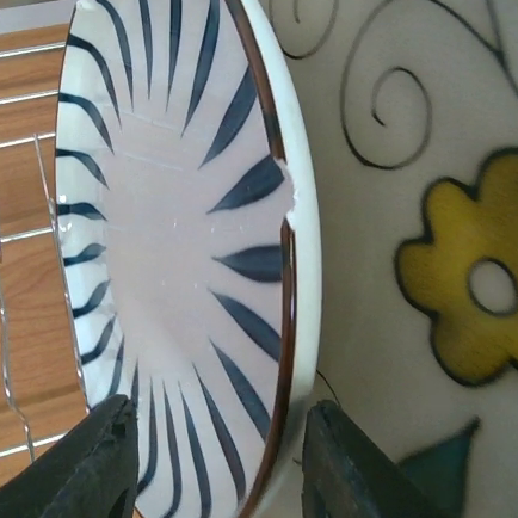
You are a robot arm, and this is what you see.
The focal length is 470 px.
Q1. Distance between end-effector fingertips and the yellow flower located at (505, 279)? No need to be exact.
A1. About 2 in.

